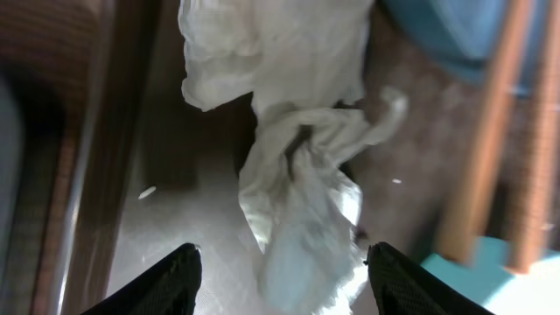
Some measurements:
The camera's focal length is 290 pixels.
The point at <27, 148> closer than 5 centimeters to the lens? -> no
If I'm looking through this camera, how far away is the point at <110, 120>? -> 10.5 centimeters
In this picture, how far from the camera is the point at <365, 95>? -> 13.6 centimeters
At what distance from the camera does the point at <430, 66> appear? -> 14.4 centimeters
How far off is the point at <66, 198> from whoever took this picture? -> 10.6 centimeters
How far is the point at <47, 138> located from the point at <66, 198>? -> 2.3 centimeters
